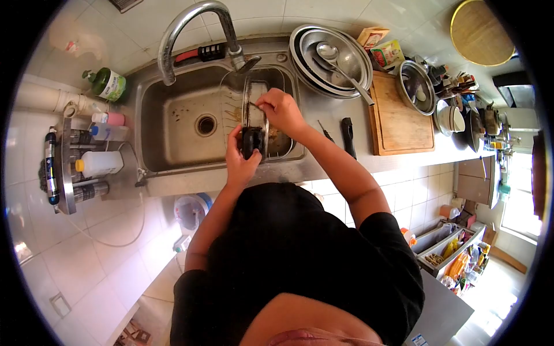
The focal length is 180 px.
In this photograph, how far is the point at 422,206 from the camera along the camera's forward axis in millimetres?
1576

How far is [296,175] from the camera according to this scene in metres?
0.595

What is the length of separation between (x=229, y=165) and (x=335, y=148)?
0.224m

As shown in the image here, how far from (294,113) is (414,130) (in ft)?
1.987

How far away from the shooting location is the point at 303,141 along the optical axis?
0.336 meters

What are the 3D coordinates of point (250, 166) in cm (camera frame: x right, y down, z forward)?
(-4.9, -2.4, 36.6)

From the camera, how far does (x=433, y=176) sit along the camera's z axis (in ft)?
5.154

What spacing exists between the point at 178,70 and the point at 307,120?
51.4 cm

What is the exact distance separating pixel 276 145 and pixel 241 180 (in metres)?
0.303

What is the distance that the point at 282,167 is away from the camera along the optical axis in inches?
22.89

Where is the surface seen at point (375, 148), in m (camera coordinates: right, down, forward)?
(0.376, -0.111, 0.572)

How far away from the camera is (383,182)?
4.885 ft

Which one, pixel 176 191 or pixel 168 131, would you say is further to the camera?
pixel 168 131

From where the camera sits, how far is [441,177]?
5.140 feet

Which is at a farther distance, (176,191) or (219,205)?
(176,191)

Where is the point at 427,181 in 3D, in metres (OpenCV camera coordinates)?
(1.908, 0.039, 1.568)

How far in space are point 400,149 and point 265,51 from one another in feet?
2.112

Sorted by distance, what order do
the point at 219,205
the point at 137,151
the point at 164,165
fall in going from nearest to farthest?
1. the point at 219,205
2. the point at 137,151
3. the point at 164,165

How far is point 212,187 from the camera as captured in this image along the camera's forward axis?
0.584 m

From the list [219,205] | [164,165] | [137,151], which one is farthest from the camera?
[164,165]

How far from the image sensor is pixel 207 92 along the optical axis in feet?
2.476

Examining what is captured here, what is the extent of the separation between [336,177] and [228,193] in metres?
0.229
